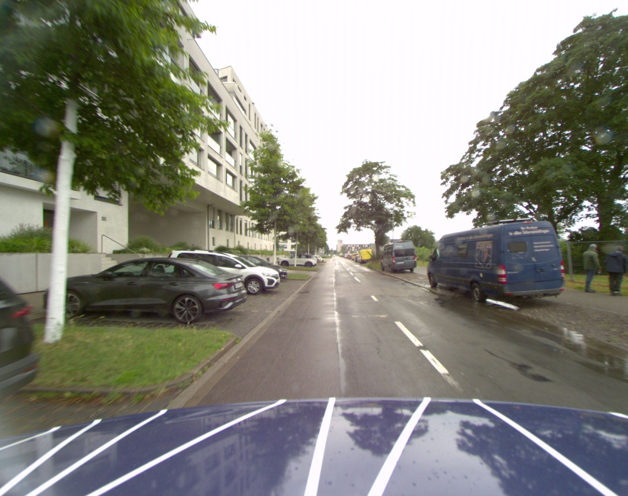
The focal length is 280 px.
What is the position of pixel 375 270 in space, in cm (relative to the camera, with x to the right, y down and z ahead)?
(683, 250, 3057)

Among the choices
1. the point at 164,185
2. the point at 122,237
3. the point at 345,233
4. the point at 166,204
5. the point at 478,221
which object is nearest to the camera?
the point at 164,185

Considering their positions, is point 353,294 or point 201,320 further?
point 353,294

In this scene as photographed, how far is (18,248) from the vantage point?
9844 mm

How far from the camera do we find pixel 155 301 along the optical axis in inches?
248

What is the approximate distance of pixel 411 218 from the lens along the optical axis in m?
32.2

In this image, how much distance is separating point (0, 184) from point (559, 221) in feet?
91.3

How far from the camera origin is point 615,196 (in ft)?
48.6

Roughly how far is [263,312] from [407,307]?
4.60 m

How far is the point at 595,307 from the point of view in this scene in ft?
26.2

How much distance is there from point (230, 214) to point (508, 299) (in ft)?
108

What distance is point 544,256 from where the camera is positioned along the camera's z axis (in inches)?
305

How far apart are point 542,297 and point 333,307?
621 cm

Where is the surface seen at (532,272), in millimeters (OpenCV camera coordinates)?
(6330, 709, 7677)

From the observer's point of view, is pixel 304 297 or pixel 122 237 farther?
pixel 122 237

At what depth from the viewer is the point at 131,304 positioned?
6.35 m

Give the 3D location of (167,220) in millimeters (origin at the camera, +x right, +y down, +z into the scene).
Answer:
(-14723, -2703, 29759)

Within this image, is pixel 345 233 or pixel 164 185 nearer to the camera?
pixel 164 185

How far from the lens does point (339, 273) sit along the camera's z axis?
25.9 metres

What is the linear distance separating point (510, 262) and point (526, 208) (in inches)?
687

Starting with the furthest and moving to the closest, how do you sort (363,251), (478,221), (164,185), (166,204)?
(363,251)
(478,221)
(166,204)
(164,185)

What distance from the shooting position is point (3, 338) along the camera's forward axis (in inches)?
94.7

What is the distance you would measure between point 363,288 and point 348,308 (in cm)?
481
